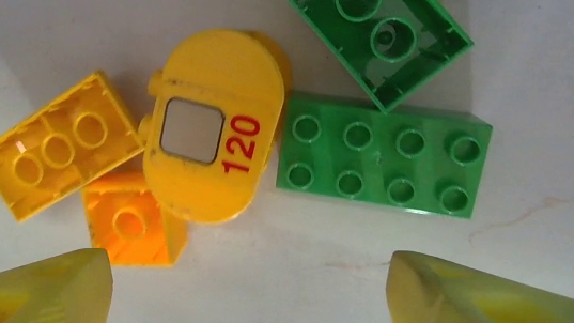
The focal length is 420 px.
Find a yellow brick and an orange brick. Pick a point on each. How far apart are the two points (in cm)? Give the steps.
Yellow brick: at (61, 143), depth ≈ 15.2 cm
Orange brick: at (129, 221), depth ≈ 15.5 cm
Gap across the image ≈ 3.8 cm
Depth gap = 15.5 - 15.2 = 0.3 cm
Total distance = sqrt(gap across the image^2 + depth gap^2) = sqrt(3.8^2 + 0.3^2) = 3.8 cm
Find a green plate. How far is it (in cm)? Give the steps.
Position in the image: (387, 154)
Edge pixels: (281, 142), (482, 167)
Span in pixels = sqrt((482 - 281)^2 + (167 - 142)^2) = 203 px
Real span ≈ 6.2 cm
Depth = focal length * real span / span in pixels = 420 * 6.2 / 203 = 12.8 cm
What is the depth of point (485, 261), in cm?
15.4
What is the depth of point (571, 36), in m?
0.133
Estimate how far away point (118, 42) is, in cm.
16.2
